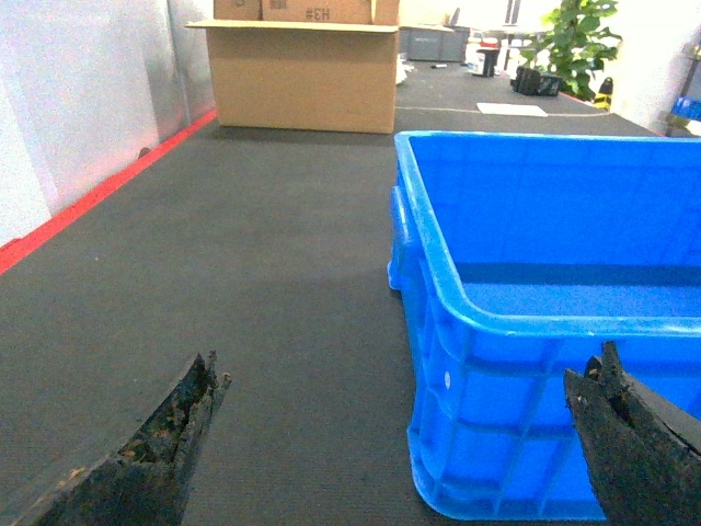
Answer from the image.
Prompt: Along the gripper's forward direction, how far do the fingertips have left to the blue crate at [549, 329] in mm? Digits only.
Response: 83

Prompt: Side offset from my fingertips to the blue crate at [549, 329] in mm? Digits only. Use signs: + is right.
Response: +77

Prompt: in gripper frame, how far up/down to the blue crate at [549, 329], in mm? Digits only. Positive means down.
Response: +53

